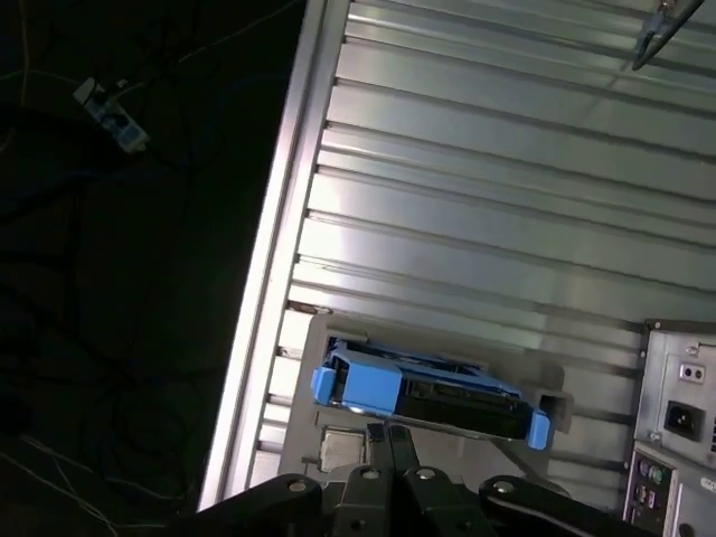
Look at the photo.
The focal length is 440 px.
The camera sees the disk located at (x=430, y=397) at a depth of 8.6 in.
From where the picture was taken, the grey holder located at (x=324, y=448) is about 13.7 in away.
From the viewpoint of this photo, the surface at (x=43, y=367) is 46.3 in away.
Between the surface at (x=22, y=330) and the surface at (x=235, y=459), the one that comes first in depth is the surface at (x=235, y=459).
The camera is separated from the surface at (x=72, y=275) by 46.6 in.
